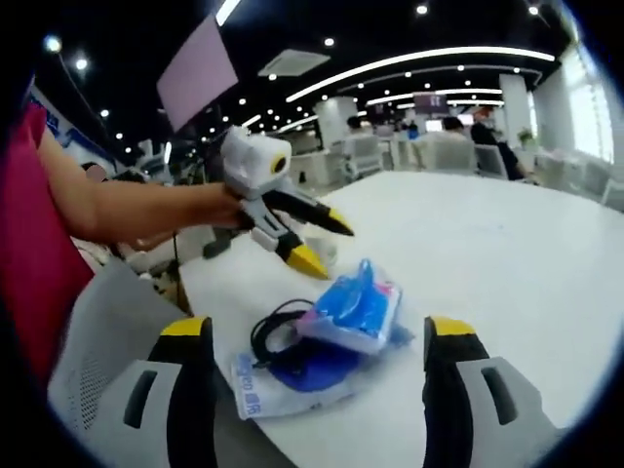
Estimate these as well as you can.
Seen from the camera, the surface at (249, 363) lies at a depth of eight inches.
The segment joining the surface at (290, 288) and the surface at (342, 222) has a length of seven inches.
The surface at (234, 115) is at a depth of one hundred seventy-nine inches.
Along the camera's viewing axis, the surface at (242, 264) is nineteen inches out.
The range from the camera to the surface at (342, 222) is eleven inches.
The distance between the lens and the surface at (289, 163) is ten inches.
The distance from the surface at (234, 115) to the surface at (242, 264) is two hundred sixteen inches.
